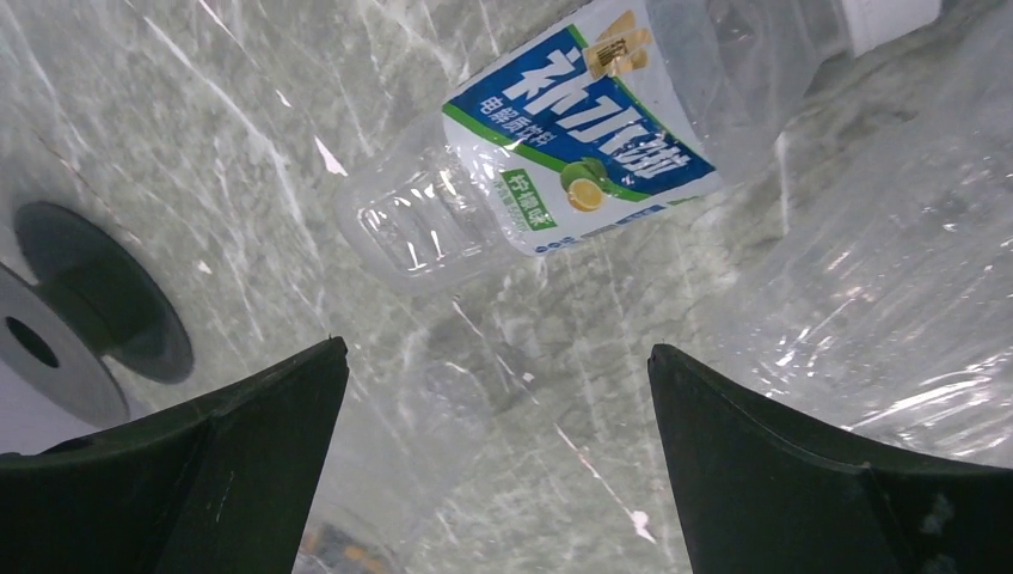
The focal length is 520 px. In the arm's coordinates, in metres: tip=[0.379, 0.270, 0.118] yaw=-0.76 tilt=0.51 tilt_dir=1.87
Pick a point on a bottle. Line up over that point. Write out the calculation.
Bottle: pixel (627, 114)
Going straight down, the gripper lands at: (608, 200)
Gap right in the picture ≈ 0.019 m
Gap up in the picture ≈ 0.058 m
Picture right, in the arm's axes = (cos(yaw), sin(yaw)) = (cos(-0.76), sin(-0.76)) = (0.725, -0.689)
Picture up, in the arm's axes = (-sin(yaw), cos(yaw)) = (0.689, 0.725)
Move = gap right × picture right + gap up × picture up = 0.019 × (0.725, -0.689) + 0.058 × (0.689, 0.725) = (0.054, 0.029) m
New position = tip + move = (0.379, 0.270) + (0.054, 0.029) = (0.433, 0.299) m
Length of the move = √(0.054² + 0.029²) = 0.061 m
Lined up before moving (within 0.02 m)? 0.061 ≥ 0.02, so no
